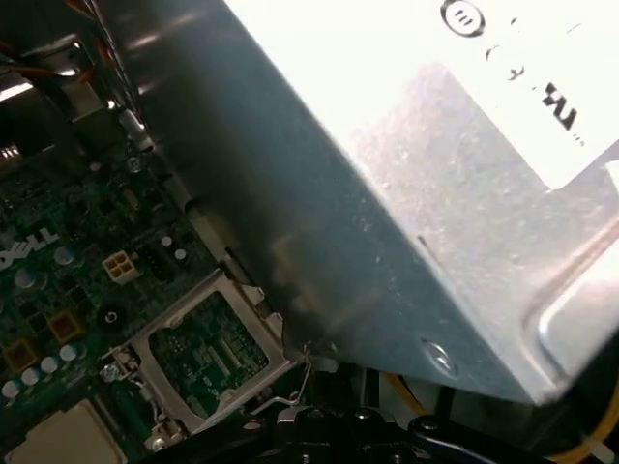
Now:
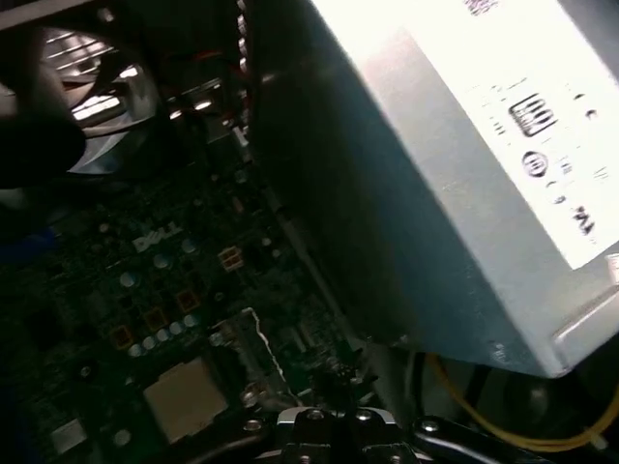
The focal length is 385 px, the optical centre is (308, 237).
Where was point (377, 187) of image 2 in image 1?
[231, 110]
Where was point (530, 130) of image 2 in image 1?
out of view
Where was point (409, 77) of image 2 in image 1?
out of view
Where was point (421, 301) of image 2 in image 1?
[330, 288]
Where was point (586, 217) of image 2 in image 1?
[562, 100]
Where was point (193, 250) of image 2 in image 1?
[71, 261]
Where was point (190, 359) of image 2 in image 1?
[72, 404]
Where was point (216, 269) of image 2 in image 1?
[106, 282]
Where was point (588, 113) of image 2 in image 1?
out of view
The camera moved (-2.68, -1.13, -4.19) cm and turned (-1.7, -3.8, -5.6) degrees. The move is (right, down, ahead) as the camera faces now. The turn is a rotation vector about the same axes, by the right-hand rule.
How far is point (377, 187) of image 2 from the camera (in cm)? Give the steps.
In image 1: (231, 110)
Lens distortion: small
Without the rotation = (231, 110) rotated by (1.7, 3.8, 5.6) degrees = (270, 93)
Shift in x = 270 − 377 = -107 px
Pixels from centre = 270 − 308 = -38 px
Depth = (focal length × move right − pixels from centre × move ahead) ÷ shift = (385 × (-2.68) − (-38) × (-4.19)) ÷ (-107) = (-1031.8 − 159.22) ÷ (-107) = -1191.02 ÷ (-107) = 11.1 cm
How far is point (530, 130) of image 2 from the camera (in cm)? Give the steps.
In image 1: out of view, so can't triangulate
Depth ≈ 9.2 cm
